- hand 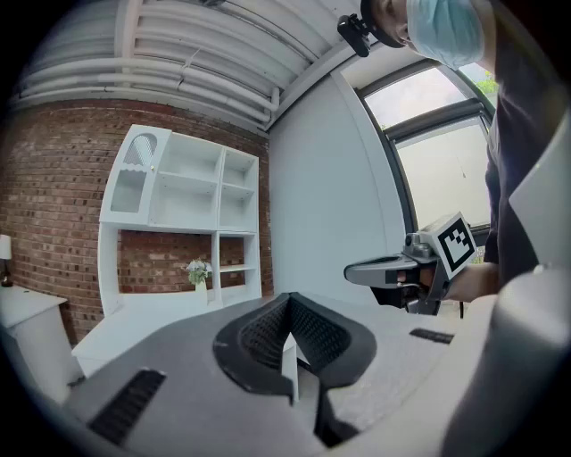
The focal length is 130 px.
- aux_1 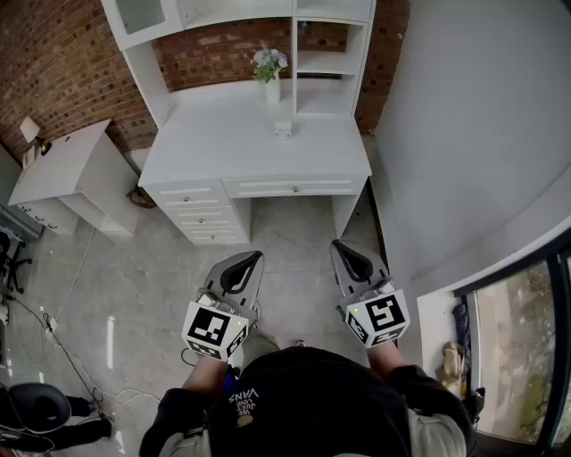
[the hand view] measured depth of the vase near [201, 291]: 0.759 m
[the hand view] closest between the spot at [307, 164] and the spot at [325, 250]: The spot at [325, 250]
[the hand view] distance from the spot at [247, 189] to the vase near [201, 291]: 0.809 m
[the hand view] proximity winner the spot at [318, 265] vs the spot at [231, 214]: The spot at [318, 265]
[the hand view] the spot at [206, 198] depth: 1.006 m
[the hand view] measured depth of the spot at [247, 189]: 1.002 m
